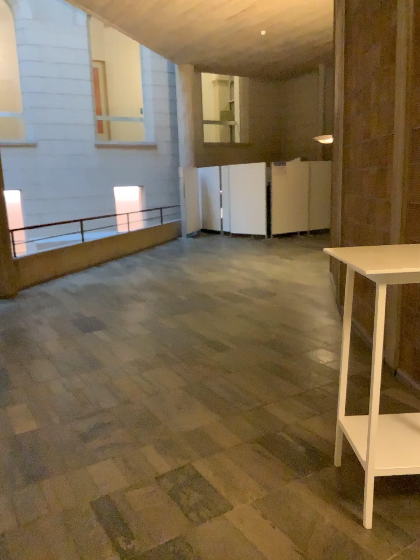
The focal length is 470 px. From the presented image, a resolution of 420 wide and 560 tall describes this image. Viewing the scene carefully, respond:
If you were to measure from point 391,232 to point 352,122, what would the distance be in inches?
60.0

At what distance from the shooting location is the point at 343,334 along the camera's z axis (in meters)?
2.36

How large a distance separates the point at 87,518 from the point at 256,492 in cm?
81

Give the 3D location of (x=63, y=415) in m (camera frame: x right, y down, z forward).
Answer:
(-0.98, 0.95, 3.15)

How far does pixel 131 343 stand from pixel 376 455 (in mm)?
2878

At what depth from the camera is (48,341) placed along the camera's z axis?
15.4 ft

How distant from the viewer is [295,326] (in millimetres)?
4852

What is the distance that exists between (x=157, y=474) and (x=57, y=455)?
644 mm

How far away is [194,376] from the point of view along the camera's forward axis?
12.2ft

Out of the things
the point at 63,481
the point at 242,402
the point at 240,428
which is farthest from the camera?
the point at 242,402

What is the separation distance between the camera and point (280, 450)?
266cm

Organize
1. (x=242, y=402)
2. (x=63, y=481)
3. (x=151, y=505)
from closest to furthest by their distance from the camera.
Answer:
1. (x=151, y=505)
2. (x=63, y=481)
3. (x=242, y=402)

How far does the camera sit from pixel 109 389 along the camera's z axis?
139 inches

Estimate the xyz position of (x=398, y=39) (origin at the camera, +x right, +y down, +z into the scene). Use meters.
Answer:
(1.30, -1.61, 3.22)

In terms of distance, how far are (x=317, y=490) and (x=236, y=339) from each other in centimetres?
230

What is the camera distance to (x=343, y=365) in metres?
2.39

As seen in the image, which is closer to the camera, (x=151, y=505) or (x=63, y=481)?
(x=151, y=505)

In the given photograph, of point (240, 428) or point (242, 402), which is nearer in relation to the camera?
point (240, 428)

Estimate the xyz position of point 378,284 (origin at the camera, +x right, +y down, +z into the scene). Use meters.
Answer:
(0.66, 0.04, 1.83)

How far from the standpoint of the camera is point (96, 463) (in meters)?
2.61

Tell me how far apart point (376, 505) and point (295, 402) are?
106 centimetres

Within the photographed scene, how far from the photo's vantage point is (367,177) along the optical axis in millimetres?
4363
